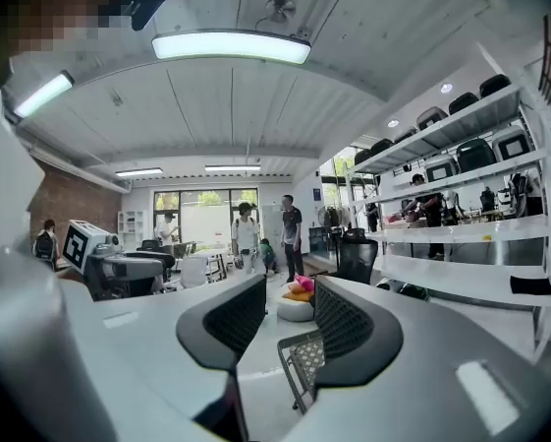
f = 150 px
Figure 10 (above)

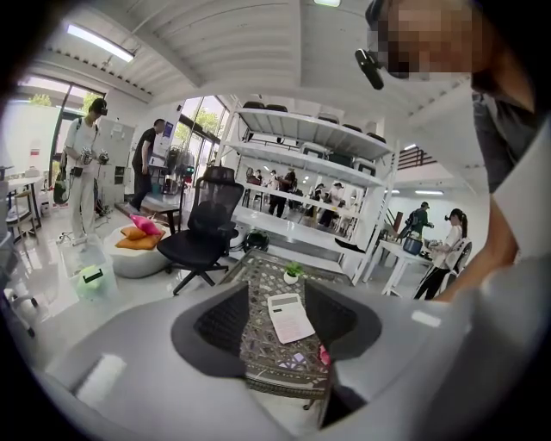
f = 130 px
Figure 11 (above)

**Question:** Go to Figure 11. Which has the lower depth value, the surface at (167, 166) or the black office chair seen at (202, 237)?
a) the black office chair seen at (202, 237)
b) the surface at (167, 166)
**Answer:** a

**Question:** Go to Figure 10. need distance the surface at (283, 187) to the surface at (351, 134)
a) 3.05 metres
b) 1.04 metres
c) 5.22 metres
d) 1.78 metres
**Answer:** a

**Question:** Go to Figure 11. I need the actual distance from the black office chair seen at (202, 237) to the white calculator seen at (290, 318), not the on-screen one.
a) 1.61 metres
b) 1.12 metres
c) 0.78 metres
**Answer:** b

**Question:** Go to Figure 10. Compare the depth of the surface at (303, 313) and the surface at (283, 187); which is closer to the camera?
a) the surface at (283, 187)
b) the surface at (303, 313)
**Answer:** b

